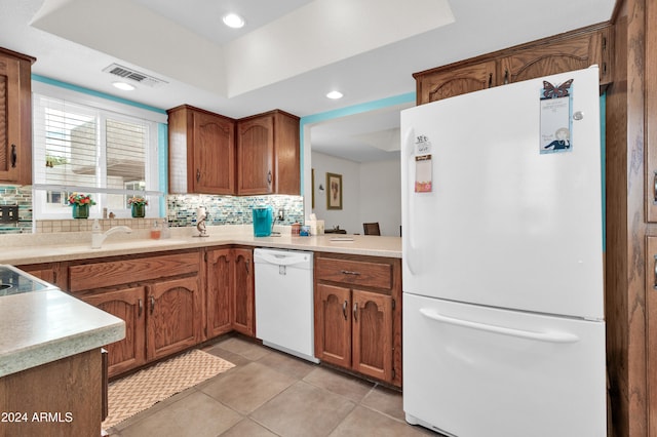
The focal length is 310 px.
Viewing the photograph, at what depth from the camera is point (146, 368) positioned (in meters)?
2.20

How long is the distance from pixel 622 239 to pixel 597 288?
362 mm

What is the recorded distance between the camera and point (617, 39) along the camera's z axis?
159cm

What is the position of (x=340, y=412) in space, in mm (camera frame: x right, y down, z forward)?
(66, 1084, 1754)

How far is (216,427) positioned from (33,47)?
2.47 m

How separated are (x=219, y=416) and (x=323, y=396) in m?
0.60

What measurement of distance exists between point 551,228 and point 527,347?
0.49m

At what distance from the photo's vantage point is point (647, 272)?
117 centimetres

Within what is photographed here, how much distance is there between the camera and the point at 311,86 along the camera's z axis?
2518mm

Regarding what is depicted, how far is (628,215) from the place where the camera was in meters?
1.23

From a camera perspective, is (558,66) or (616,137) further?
(558,66)

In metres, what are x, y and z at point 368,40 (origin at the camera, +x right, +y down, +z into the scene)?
(0.24, -1.10, 1.94)

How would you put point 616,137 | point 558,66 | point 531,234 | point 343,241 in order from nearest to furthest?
point 531,234 < point 616,137 < point 558,66 < point 343,241

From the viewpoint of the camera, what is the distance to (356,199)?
7.70 metres

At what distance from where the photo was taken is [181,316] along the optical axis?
2.39 metres

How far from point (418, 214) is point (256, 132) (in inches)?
89.0

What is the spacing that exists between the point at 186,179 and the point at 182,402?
188 centimetres

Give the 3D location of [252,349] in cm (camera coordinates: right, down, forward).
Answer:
(-62, 106, 254)

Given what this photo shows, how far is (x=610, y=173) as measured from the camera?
1658 millimetres

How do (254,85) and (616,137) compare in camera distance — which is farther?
(254,85)

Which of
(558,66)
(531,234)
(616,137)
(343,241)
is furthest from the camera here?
(343,241)

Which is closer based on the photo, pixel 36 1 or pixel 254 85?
pixel 36 1

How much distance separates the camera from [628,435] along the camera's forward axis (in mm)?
1216
